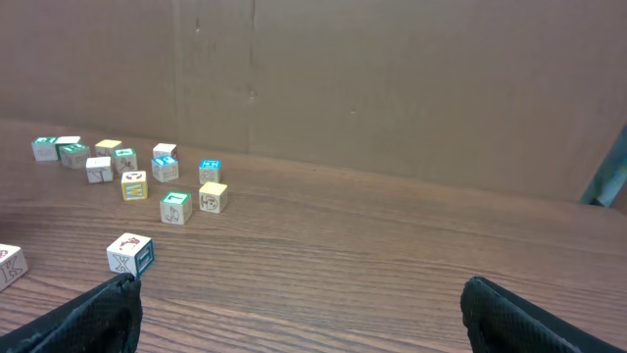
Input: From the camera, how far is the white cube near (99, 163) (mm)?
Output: Its depth is about 471 mm.
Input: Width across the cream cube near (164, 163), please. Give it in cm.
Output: Maybe 3.9 cm.
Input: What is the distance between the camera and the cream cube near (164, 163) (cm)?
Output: 49.7 cm, roughly.
